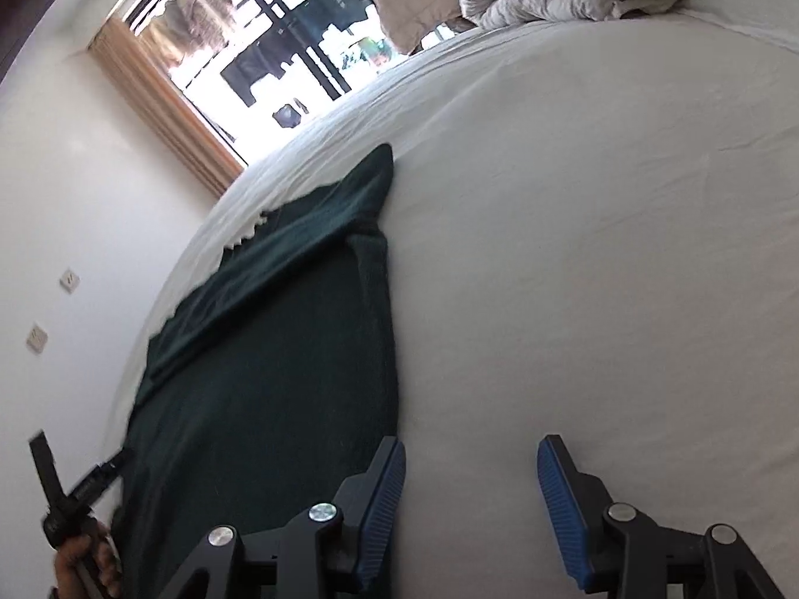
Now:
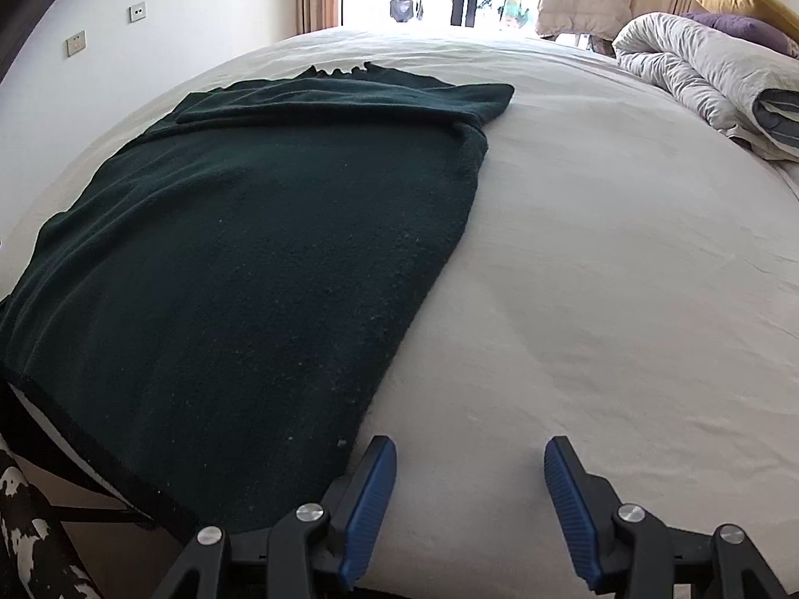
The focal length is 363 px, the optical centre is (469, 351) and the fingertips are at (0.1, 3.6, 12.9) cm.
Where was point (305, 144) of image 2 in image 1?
[247, 359]
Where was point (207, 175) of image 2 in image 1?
[191, 434]
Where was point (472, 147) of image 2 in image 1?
[365, 266]
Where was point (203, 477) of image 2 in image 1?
out of view
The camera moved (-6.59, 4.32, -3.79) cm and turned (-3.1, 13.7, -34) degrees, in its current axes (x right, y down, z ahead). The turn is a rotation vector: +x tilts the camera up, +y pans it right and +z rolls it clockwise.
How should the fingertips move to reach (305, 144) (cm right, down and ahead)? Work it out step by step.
Same point in image 1: (247, 359)
Lens distortion: noticeable, but triangulation still works here
With the camera's turn undone = (247, 359) rotated by (3.1, -13.7, 34) degrees = (156, 159)
Parallax in x = 156 - 305 = -149 px
Pixels from centre = 156 - 469 = -313 px
Depth = (focal length * move right - pixels from centre * move ahead) / parallax = (363 * (-6.59) - (-313) * (-3.79)) / (-149) = (-2392.17 - 1186.27) / (-149) = -3578.44 / (-149) = 24.0 cm
Right of the camera ~ -13.5 cm
Down from the camera ~ -17.0 cm
Offset = (right, down, depth) - fingertips = (-13.5, -17.0, 24.0) - (0.1, 3.6, 12.9) = (-13.6, -20.6, 11.1) cm
If I closed now, would that point be between the fingertips? no
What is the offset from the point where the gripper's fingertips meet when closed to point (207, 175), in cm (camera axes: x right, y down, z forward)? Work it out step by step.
Same point in image 1: (191, 434)
Lens distortion: too large to triangulate
Estimated depth ~ 19.3 cm
Right of the camera ~ -19.6 cm
Down from the camera ~ -13.2 cm
Offset = (right, down, depth) - fingertips = (-19.6, -13.2, 19.3) - (0.1, 3.6, 12.9) = (-19.7, -16.8, 6.4) cm
If I closed now, would that point be between the fingertips? no
